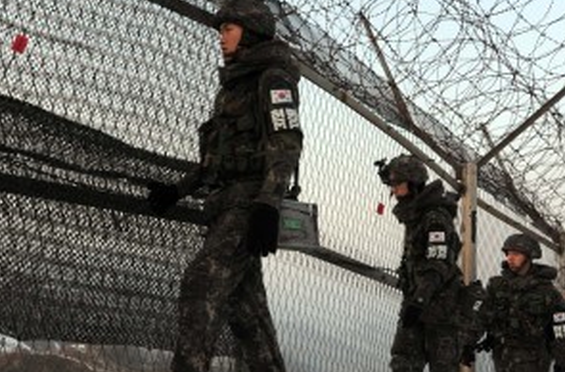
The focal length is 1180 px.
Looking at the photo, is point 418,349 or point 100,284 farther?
point 418,349

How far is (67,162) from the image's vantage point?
4.32 m

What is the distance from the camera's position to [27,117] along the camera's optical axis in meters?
4.12

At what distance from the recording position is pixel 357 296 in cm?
648

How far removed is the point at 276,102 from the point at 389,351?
3.28 meters

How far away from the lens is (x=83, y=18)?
14.4 feet

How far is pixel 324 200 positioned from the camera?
596 centimetres

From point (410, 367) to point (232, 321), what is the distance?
2.42 meters

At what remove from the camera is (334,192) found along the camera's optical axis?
611 cm

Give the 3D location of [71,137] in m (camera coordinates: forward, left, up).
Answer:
(4.32, 0.78, 0.18)

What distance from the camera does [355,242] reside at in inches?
251

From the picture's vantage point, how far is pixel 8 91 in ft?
13.3

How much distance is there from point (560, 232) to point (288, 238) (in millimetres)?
5502

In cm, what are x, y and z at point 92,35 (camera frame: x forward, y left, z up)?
(442, 72, 57)

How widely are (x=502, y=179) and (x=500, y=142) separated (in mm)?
1067

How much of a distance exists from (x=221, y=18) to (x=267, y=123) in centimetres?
46

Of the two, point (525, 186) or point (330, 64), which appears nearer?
point (330, 64)

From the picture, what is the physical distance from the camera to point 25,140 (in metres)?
4.12

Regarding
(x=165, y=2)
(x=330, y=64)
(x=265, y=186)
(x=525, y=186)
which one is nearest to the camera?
(x=265, y=186)

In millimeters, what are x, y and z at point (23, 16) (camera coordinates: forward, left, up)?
(4109, 914, 598)

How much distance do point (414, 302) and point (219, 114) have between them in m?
2.43

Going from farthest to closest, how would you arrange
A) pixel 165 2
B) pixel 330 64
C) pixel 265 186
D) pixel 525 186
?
1. pixel 525 186
2. pixel 330 64
3. pixel 165 2
4. pixel 265 186
